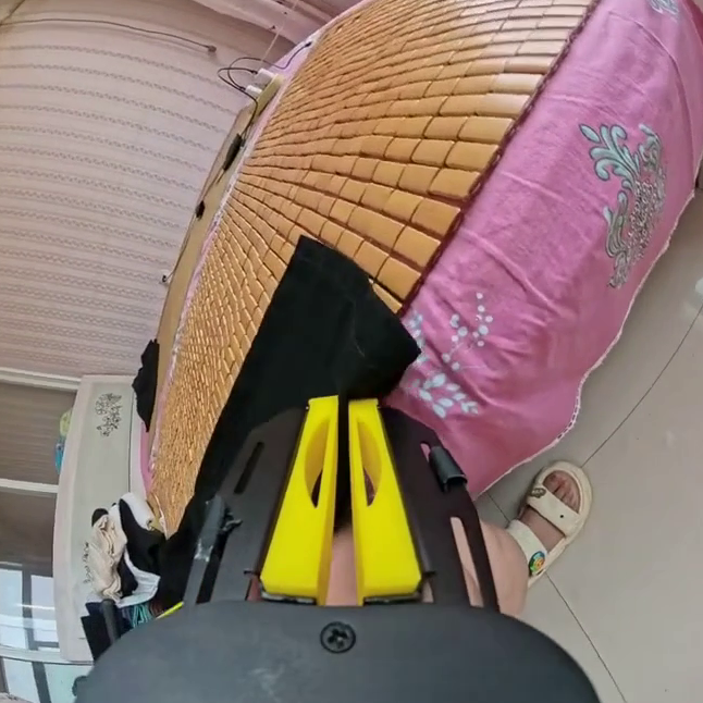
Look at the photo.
Compute the depth of the surface at 498,303 in camera coordinates. Answer in a sentence.
The surface at 498,303 lies at roughly 18 cm from the camera.
Which one is more distant from the lens: the surface at 448,402 or the surface at 192,426? Answer in a sentence.
Checking the surface at 448,402 against the surface at 192,426, the farther from the camera turns out to be the surface at 192,426.
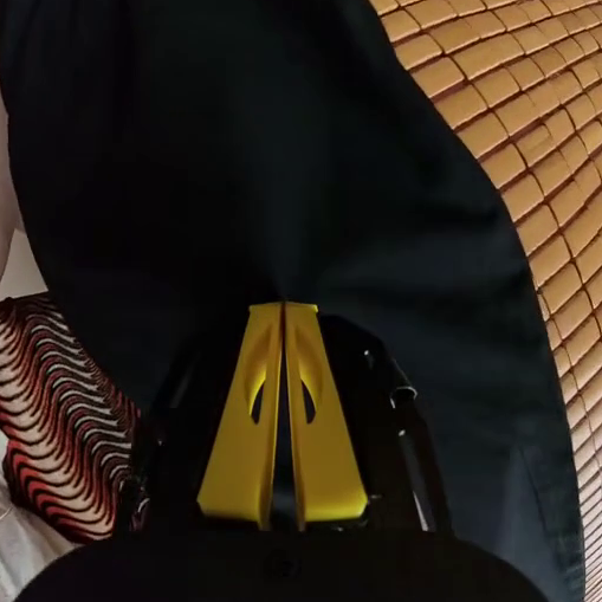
Compute the depth of the surface at 276,591 in camera coordinates. Answer in a sentence.
The surface at 276,591 lies at roughly 4 cm from the camera.
Which one is more distant from the lens: the surface at 447,274 or the surface at 81,479? Answer in a sentence.
Checking the surface at 447,274 against the surface at 81,479, the farther from the camera turns out to be the surface at 81,479.
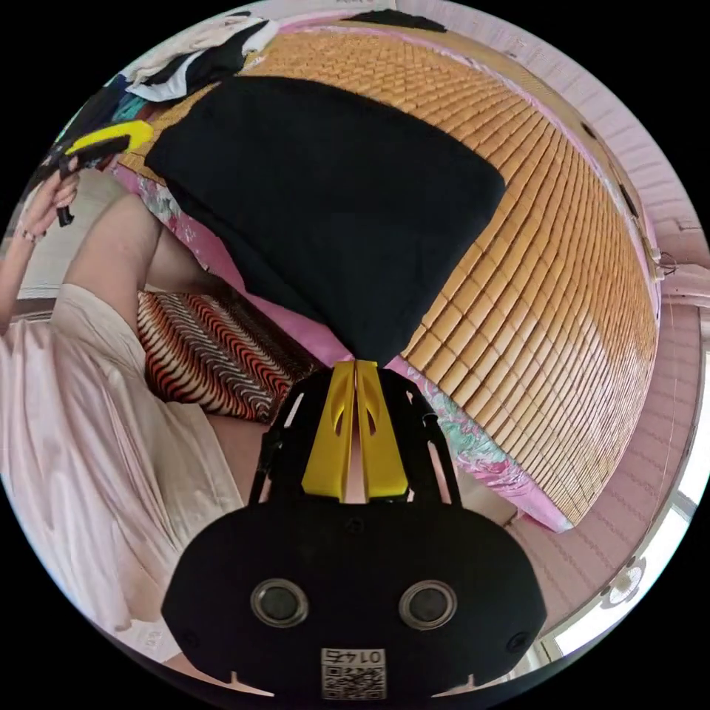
Compute the depth of the surface at 481,416 in camera coordinates. Answer in a sentence.
The surface at 481,416 lies at roughly 25 cm from the camera.
Which one is more distant from the lens: the surface at 388,466 or the surface at 521,316? Answer in a sentence.
Checking the surface at 388,466 against the surface at 521,316, the farther from the camera turns out to be the surface at 521,316.
